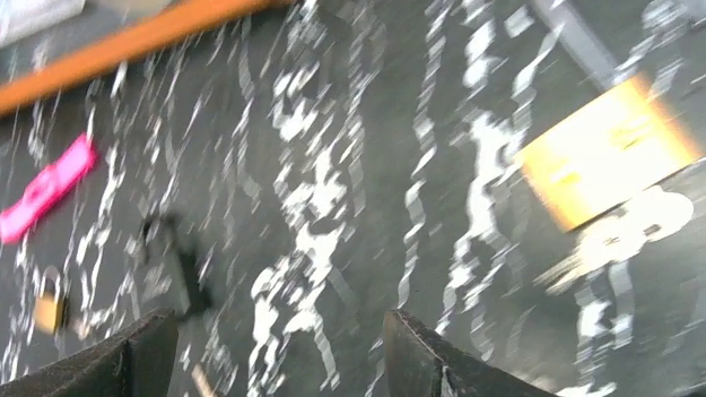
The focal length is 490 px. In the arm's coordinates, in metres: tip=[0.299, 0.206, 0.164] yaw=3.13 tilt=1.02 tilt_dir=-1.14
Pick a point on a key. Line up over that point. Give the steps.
Key: at (610, 241)
Going straight down, the gripper lands at: (441, 292)
Gap right in the picture ≈ 0.082 m
Gap up in the picture ≈ 0.025 m
Picture right, in the arm's axes = (cos(yaw), sin(yaw)) = (cos(3.13), sin(3.13)) = (-1.000, 0.012)
Picture up, in the arm's axes = (-sin(yaw), cos(yaw)) = (-0.012, -1.000)
Move = gap right × picture right + gap up × picture up = 0.082 × (-1.000, 0.012) + 0.025 × (-0.012, -1.000) = (-0.082, -0.024) m
Target = tip + move = (0.299, 0.206) + (-0.082, -0.024) = (0.217, 0.182) m
Length of the move = √((-0.082)² + (-0.024)²) = 0.085 m
Already lined up (within 0.02 m)? 0.085 ≥ 0.02, so no
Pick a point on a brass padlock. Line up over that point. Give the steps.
Brass padlock: at (51, 300)
Going straight down, the gripper lands at: (441, 292)
Gap right in the picture ≈ -0.380 m
Gap up in the picture ≈ -0.017 m
Picture right, in the arm's axes = (cos(yaw), sin(yaw)) = (cos(3.13), sin(3.13)) = (-1.000, 0.012)
Picture up, in the arm's axes = (-sin(yaw), cos(yaw)) = (-0.012, -1.000)
Move = gap right × picture right + gap up × picture up = -0.380 × (-1.000, 0.012) + (-0.017) × (-0.012, -1.000) = (0.380, 0.012) m
Target = tip + move = (0.299, 0.206) + (0.380, 0.012) = (0.679, 0.218) m
Length of the move = √(0.380² + 0.012²) = 0.380 m
Already lined up (within 0.02 m)? 0.380 ≥ 0.02, so no
